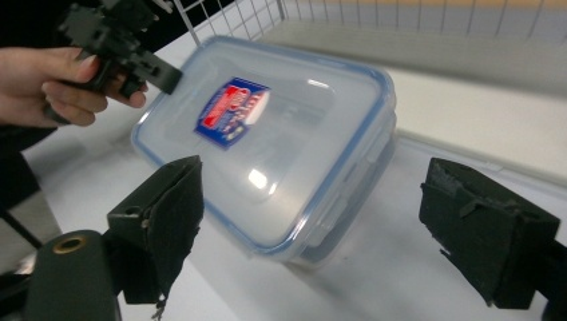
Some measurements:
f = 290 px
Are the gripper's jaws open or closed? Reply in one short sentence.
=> The gripper is open.
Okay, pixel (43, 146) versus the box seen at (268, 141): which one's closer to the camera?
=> box seen at (268, 141)
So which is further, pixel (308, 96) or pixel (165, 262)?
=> pixel (308, 96)
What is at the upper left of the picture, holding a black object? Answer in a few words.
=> A person's hand
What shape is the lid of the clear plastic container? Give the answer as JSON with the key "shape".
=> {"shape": "rounded rectangle"}
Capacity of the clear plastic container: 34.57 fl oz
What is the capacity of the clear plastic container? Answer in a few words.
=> 34.57 fl oz
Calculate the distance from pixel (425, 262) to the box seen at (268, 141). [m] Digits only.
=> 0.125
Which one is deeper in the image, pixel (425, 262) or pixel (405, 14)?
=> pixel (405, 14)
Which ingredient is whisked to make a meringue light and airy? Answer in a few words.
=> Egg whites
